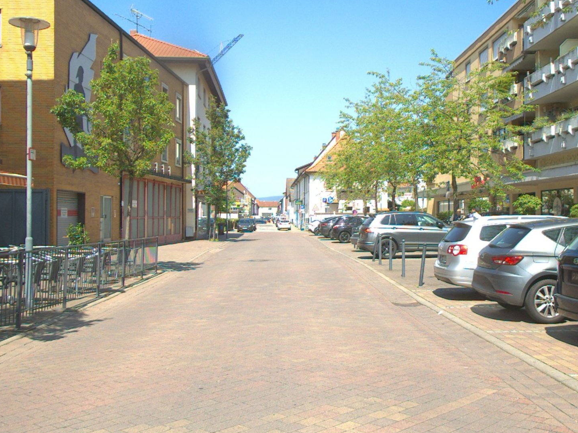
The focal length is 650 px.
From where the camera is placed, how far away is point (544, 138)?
30289 mm

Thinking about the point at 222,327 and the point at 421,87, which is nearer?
the point at 222,327

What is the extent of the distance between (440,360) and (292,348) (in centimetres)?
167

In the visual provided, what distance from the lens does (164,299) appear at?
1274 cm

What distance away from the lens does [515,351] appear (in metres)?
7.41

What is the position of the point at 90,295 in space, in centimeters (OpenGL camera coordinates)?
(-399, -151, -1318)

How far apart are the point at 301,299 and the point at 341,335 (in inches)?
149

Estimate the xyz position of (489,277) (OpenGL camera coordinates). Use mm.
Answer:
(3105, -901, -9961)

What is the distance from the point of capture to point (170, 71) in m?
44.3

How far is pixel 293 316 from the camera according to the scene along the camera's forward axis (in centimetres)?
1020

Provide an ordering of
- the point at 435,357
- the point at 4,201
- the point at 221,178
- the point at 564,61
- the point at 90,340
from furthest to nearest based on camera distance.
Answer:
the point at 221,178 > the point at 564,61 > the point at 4,201 > the point at 90,340 > the point at 435,357

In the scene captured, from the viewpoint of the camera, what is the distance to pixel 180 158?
140 ft

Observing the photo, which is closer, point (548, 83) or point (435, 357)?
point (435, 357)

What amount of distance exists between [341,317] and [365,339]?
1.76 m

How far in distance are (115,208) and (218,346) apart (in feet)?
79.4

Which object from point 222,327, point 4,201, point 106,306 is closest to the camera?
point 222,327

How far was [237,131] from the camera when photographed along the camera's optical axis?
43.0m

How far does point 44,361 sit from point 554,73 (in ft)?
91.8

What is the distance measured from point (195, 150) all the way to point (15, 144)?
66.8 feet

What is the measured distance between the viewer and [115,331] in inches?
359

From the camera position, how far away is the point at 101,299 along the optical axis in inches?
497

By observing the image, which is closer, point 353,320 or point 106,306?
point 353,320

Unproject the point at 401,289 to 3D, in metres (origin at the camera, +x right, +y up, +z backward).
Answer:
(2.48, -1.53, -14.24)
